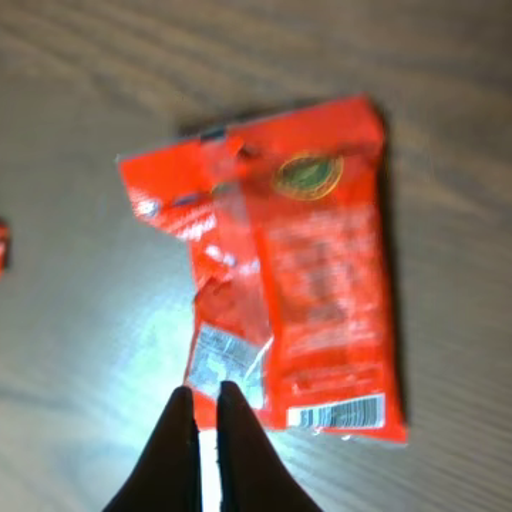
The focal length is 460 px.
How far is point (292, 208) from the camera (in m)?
0.20
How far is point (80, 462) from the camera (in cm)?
29.0
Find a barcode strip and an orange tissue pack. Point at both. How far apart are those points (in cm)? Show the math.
Barcode strip: at (357, 413), depth ≈ 20.7 cm
Orange tissue pack: at (259, 189), depth ≈ 20.1 cm
Offset across the image ≈ 10.9 cm
Depth offset = 20.7 - 20.1 = 0.6 cm
Distance = √(offset across the image² + depth offset²) = √(10.9² + 0.6²) = 10.9 cm
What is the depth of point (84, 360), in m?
0.28
